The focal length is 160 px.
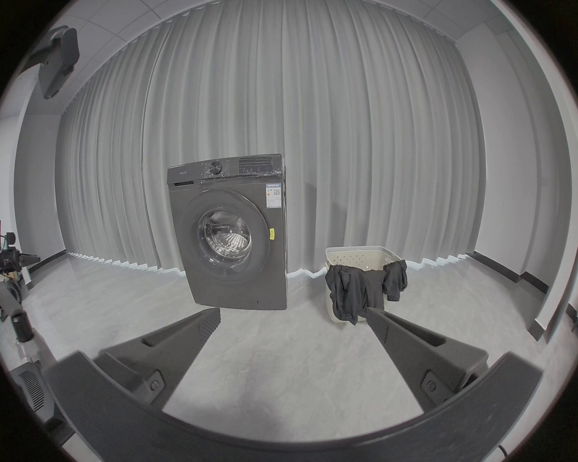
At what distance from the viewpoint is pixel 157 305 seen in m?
0.827

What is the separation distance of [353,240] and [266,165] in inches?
35.68

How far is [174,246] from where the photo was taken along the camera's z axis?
1181mm

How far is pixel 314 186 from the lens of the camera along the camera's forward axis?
3.557ft

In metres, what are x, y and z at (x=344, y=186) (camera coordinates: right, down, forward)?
(0.401, -0.323, 1.076)

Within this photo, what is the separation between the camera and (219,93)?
93.5 cm

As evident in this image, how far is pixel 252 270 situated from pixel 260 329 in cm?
33.3

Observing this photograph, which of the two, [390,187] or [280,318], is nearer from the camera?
[280,318]

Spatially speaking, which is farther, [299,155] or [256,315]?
[299,155]

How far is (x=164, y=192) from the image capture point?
1.057 meters

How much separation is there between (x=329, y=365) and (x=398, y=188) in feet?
4.132

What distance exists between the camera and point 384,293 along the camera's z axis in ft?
2.071

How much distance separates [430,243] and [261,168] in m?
1.659

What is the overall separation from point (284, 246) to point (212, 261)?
397 millimetres

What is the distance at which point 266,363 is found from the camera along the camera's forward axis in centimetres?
55.5

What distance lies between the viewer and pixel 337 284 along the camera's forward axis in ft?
2.106

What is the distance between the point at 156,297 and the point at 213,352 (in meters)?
0.721

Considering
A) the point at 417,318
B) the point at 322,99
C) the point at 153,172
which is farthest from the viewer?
the point at 153,172

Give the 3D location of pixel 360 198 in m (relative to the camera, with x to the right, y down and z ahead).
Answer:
(0.550, -0.249, 1.133)

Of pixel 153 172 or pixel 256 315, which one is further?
pixel 153 172

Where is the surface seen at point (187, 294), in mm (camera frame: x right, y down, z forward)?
(-756, 473, 994)

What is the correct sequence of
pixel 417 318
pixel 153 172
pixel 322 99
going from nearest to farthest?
pixel 417 318 → pixel 322 99 → pixel 153 172

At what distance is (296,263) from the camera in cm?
128.8
